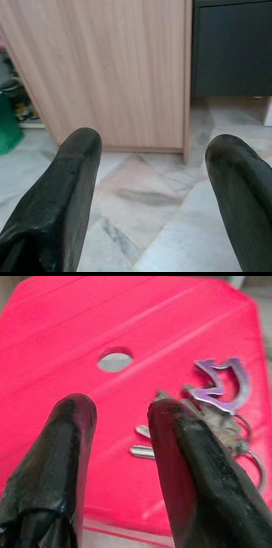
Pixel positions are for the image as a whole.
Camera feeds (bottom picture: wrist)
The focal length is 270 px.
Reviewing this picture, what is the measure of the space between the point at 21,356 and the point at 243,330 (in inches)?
8.15

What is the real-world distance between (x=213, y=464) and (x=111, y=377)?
0.569 ft

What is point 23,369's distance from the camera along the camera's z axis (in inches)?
9.04

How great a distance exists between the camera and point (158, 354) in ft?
0.79

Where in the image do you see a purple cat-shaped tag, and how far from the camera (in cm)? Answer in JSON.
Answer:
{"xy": [224, 379], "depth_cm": 22.4}

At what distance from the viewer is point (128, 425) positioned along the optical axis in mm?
205

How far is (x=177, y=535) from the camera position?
7.3 cm

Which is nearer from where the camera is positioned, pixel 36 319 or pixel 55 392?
pixel 55 392

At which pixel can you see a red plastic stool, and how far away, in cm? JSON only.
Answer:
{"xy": [99, 323], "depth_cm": 25.8}

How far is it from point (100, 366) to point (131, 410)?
0.06 m

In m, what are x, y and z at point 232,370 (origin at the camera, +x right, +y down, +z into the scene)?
(0.078, -0.035, 0.228)

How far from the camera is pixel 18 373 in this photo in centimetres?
22.7

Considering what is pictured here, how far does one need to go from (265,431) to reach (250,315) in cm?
13.3

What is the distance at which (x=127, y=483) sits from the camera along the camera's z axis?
0.602ft

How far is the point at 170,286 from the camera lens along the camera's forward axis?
29.1cm

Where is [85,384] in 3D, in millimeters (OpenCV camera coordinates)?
(-43, -23, 223)

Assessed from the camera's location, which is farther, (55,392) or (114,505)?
(55,392)

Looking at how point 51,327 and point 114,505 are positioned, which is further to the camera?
point 51,327

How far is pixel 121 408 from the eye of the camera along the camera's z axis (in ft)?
0.69
